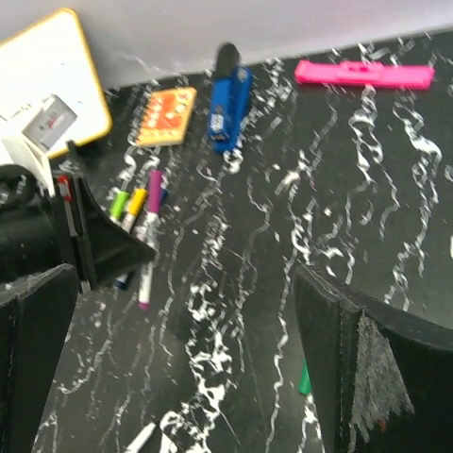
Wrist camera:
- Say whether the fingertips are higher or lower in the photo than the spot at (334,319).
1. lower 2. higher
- 2
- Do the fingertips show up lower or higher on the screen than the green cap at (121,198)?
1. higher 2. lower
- 2
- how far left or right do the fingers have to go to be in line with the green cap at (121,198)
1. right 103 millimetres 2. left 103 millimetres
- 2
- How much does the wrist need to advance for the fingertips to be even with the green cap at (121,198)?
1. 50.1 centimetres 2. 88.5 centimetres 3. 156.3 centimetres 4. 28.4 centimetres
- 4
